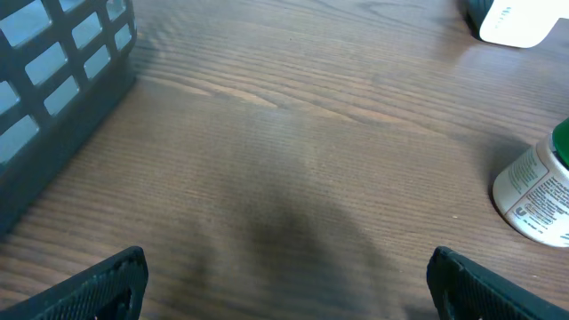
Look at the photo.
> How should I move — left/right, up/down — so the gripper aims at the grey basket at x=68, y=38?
12.1 cm to the left; 6.3 cm up
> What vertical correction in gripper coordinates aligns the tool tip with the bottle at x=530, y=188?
2.9 cm down
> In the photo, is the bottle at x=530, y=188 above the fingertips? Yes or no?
Yes
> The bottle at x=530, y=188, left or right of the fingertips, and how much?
16.4 cm to the right
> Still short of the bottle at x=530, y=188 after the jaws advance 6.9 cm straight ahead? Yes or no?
Yes
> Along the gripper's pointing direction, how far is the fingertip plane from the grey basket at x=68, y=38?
About 10.1 cm
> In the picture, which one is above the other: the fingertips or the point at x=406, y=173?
The point at x=406, y=173
